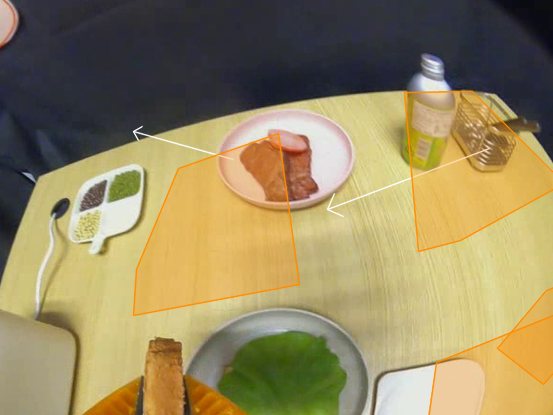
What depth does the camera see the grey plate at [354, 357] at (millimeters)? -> 275 millimeters
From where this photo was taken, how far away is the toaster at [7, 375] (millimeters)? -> 186 millimeters
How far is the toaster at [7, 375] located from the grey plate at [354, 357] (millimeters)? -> 375 millimeters
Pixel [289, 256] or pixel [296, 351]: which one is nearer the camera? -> Pixel [296, 351]
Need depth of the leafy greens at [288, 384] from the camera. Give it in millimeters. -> 263 millimeters
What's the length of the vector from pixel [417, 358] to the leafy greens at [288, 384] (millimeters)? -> 150 millimeters
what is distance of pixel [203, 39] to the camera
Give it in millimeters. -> 482 millimeters
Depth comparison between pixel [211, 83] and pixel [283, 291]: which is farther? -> Pixel [211, 83]
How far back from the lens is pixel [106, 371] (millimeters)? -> 308 millimeters
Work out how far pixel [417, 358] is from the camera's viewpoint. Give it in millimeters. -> 279 millimeters
